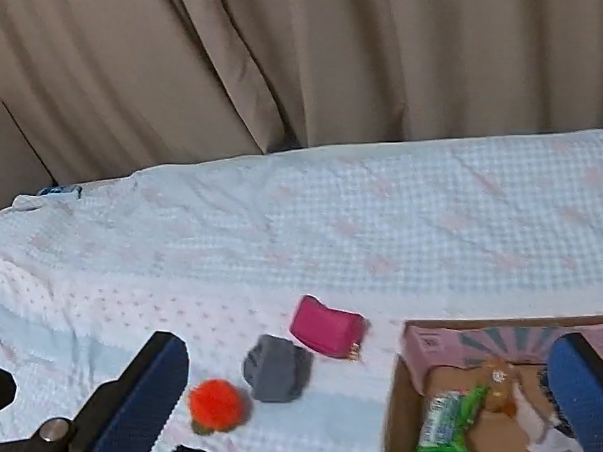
Input: Give the true size of the pink pouch along its longest axis.
Output: 3.6 inches, roughly.
Input: Identify whichever of the brown plush toy and the pink pouch lies farther from the camera.
Output: That's the pink pouch.
Input: Quick one: depth of the grey cloth at pixel (277, 366)?
Output: The grey cloth at pixel (277, 366) sits about 19.4 inches away.
Input: what depth is the cardboard box at
Output: It's 15.7 inches away.
Input: How far off is the green wipes packet from whoever took this picture?
Output: The green wipes packet sits about 15.9 inches away.
